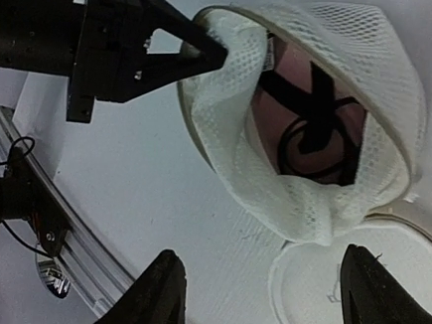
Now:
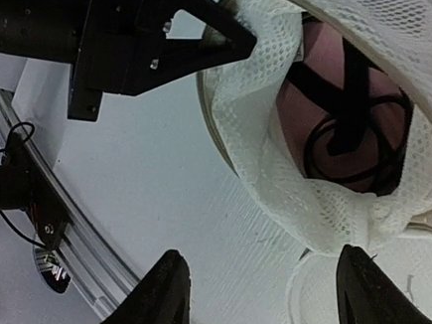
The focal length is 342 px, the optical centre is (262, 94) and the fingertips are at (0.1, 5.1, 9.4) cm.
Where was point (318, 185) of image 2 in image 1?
[288, 180]
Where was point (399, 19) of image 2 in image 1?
[353, 28]
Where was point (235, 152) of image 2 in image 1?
[212, 151]
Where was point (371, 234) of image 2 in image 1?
[335, 221]
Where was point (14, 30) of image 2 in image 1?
[21, 49]
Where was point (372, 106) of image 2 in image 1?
[337, 108]
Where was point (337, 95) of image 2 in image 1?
[305, 99]
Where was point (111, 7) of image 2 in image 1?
[99, 29]
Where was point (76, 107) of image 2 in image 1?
[73, 111]
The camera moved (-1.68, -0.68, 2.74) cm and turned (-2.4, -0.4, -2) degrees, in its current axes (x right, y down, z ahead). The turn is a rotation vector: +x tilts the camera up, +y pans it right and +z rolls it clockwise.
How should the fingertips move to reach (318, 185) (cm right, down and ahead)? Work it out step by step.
Match in image 1: (288, 180)
Lens distortion: small
Corrected for the turn = (288, 180) rotated by (2.4, 0.4, 2) degrees = (287, 166)
Shift in x = 287 − 318 = -31 px
Pixels from centre = 287 − 262 = 25 px
Depth = (focal length × move right − pixels from centre × move ahead) ÷ shift = (342 × (-1.68) − 25 × 2.74) ÷ (-31) = (-574.56 − 68.5) ÷ (-31) = -643.06 ÷ (-31) = 20.7 cm
Right of the camera ≈ 3.5 cm
Down from the camera ≈ 5.7 cm
From the fingertips = (right, down, depth) − fingertips = (3.5, 5.7, 20.7) − (0.1, 5.1, 9.4) = (3.4, 0.6, 11.3) cm
Would closing now pinch that exact spot? no
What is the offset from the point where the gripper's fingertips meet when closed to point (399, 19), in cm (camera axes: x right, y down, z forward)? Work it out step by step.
Match in image 1: (353, 28)
Lens distortion: too large to triangulate
Depth ≈ 18.5 cm
Right of the camera ≈ 8.0 cm
Down from the camera ≈ -4.4 cm
From the fingertips = (right, down, depth) − fingertips = (8.0, -4.4, 18.5) − (0.1, 5.1, 9.4) = (7.9, -9.5, 9.1) cm
Would closing now pinch that exact spot? no
